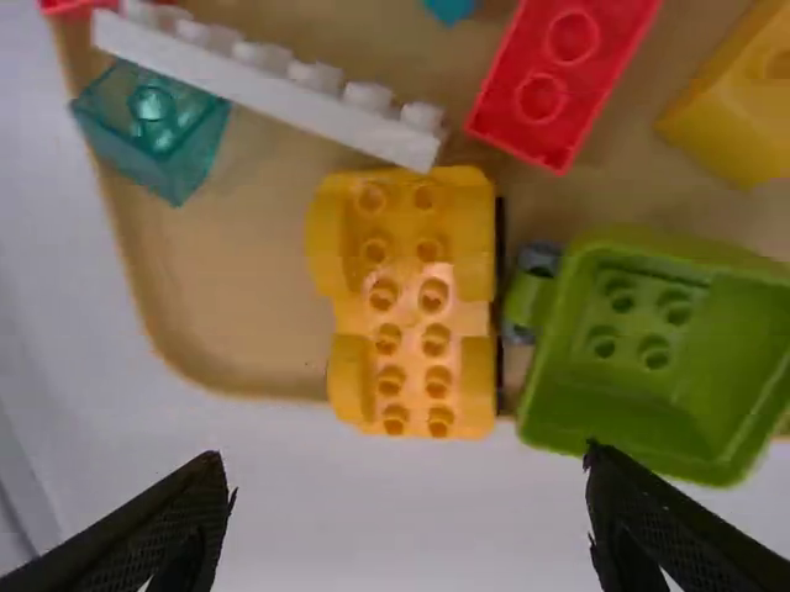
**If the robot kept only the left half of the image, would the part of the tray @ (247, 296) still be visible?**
Yes

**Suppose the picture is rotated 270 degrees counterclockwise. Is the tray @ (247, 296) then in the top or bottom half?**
Top

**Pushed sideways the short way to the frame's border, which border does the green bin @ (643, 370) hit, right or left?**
Right

